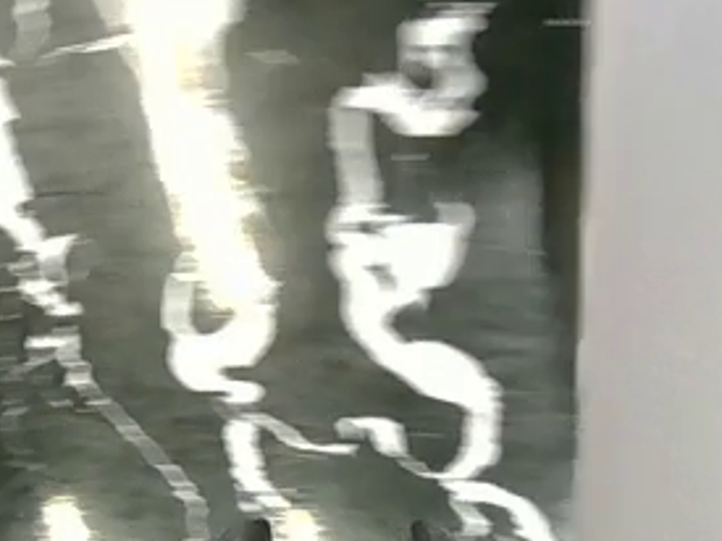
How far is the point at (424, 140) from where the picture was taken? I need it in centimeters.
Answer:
18.4 centimeters.
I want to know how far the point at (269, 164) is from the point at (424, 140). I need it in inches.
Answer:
1.1 inches.
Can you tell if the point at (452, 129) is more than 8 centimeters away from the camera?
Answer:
Yes.
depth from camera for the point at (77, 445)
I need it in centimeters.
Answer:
23.1 centimeters.
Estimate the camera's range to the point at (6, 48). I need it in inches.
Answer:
7.4 inches.
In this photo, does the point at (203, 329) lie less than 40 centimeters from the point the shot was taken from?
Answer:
Yes.
